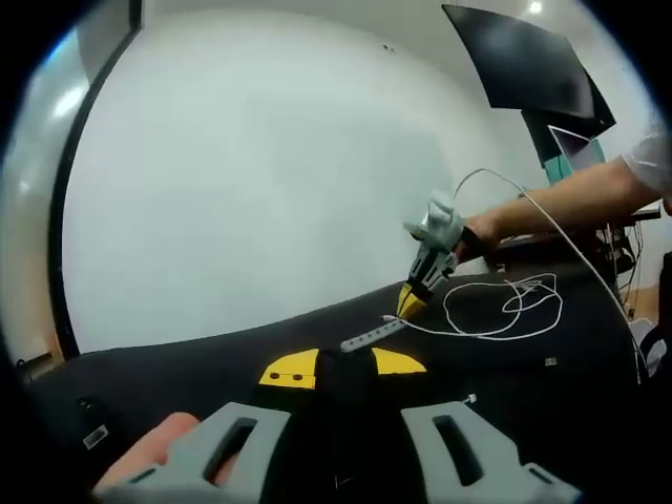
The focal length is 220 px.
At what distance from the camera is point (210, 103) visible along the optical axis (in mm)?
520

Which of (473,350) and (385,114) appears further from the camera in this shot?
(385,114)

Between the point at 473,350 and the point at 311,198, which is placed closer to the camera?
the point at 473,350

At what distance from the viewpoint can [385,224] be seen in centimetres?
78.6

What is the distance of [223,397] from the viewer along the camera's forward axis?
189mm

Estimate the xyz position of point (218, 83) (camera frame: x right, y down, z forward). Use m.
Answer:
(-0.439, -0.596, 0.533)

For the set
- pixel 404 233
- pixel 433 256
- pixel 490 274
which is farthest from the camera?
pixel 404 233

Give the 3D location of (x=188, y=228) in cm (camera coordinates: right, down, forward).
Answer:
(-40.1, -5.8, 48.1)

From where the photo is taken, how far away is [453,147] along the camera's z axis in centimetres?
110.3

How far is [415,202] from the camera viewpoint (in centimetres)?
87.3

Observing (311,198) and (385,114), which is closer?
(311,198)

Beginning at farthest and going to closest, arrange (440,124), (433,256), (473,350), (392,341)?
(440,124), (433,256), (392,341), (473,350)

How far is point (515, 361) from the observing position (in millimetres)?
143

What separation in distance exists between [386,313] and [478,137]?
5.626ft

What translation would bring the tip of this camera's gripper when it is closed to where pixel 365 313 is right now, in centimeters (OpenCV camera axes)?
(5.6, 8.9, 35.3)

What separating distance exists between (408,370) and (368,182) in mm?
753

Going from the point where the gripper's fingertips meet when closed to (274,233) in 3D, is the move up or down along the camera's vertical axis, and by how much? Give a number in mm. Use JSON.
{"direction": "up", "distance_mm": 97}

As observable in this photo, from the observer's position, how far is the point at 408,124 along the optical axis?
938 mm

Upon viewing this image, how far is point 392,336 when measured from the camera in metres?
0.313

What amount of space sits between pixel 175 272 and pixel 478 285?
0.747m

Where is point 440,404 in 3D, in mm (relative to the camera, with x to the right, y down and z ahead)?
(32, 51, 55)

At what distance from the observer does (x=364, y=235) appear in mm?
737

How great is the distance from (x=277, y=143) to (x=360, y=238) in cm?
41.3

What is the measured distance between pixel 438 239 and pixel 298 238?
425 mm

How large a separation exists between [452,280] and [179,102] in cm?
104.1

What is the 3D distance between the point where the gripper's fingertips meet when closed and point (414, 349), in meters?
0.175

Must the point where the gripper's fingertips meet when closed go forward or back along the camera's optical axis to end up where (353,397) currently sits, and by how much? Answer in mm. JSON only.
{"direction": "forward", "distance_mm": 51}
